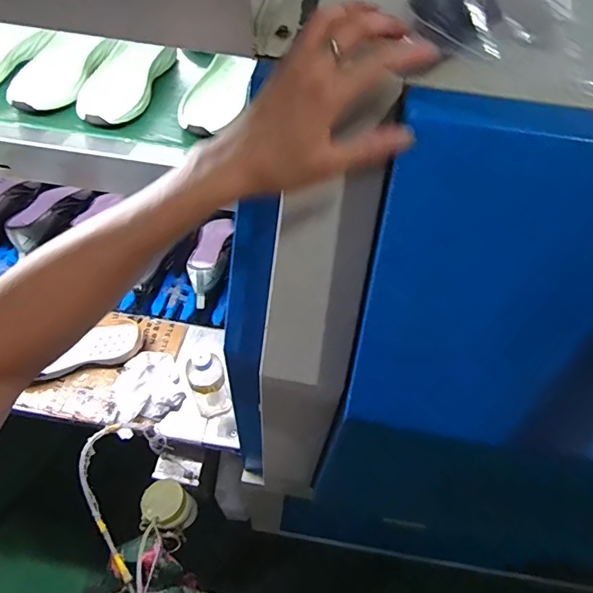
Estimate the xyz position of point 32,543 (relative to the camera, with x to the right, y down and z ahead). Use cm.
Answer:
(-80.3, 75.3, 136.6)

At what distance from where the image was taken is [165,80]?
32.00 inches

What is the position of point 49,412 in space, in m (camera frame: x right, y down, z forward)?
(-0.459, 0.215, 0.833)

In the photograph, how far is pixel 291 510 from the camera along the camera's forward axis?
130.3 cm

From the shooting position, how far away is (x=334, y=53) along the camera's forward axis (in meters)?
0.287

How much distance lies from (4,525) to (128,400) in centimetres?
88.1

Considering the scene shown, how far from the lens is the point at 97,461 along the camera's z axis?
3.571ft

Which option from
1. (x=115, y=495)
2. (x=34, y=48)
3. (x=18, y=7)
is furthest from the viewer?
(x=115, y=495)

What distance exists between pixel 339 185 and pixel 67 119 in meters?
0.595

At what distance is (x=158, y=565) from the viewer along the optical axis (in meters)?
0.785

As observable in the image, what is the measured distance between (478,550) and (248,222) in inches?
48.89

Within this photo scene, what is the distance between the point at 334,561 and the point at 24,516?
949 mm

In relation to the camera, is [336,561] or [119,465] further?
[336,561]

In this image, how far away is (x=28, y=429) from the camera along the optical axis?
1.346 metres

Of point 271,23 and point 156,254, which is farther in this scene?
point 271,23

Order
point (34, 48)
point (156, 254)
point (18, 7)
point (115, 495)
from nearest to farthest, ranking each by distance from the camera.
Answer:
point (156, 254) < point (18, 7) < point (34, 48) < point (115, 495)

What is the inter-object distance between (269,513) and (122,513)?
37.8 cm

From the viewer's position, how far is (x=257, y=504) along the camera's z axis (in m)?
1.221

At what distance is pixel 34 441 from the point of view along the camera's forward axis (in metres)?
1.362

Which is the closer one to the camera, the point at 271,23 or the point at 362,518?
the point at 271,23

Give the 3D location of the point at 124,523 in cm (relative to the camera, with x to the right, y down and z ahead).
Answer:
(-41.9, 55.2, 109.2)

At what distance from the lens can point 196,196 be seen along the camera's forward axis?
292 mm

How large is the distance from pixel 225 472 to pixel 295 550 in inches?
15.16
